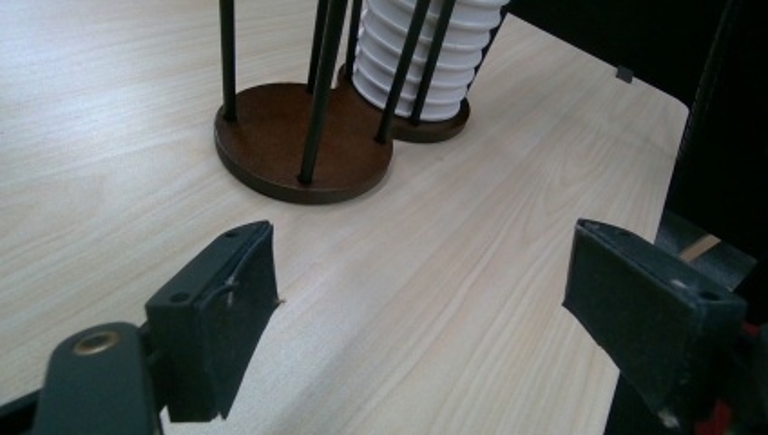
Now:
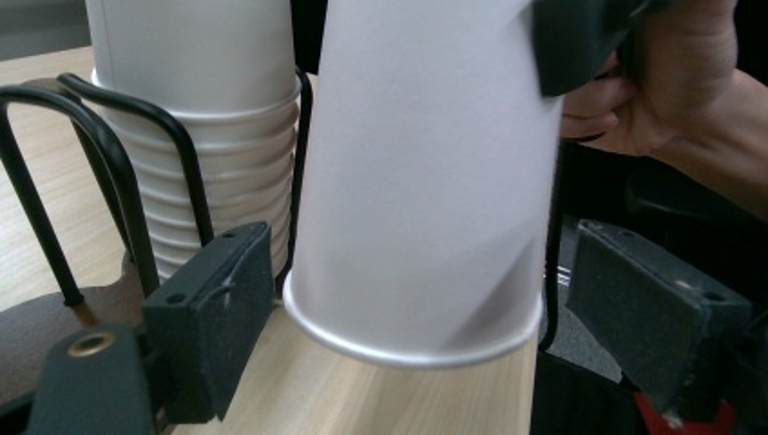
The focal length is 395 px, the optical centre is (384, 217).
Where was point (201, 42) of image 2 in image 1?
out of view
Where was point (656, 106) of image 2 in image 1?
out of view
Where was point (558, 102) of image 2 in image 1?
out of view
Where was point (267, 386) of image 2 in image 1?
[444, 186]
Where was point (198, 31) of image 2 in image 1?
out of view
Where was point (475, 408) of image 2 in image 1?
hidden
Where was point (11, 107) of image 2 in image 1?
out of view
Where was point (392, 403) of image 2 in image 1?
[537, 225]
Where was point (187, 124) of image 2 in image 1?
out of view
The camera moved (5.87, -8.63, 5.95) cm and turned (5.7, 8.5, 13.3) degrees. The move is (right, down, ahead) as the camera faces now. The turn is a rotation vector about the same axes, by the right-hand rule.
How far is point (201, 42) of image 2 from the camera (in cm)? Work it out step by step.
Match in image 1: out of view, so can't triangulate
Estimated depth ≈ 14.5 cm
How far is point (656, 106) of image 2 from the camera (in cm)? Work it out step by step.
Match in image 1: out of view, so can't triangulate
Estimated depth ≈ 18.9 cm
